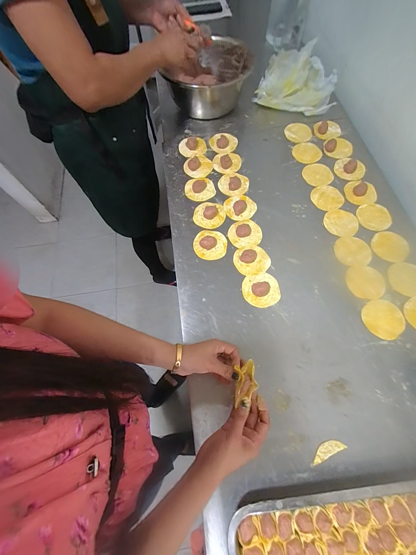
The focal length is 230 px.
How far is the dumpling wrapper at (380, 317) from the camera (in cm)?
49.0
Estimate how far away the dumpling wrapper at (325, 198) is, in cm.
62.6
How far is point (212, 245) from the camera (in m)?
0.562
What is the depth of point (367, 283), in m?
0.525
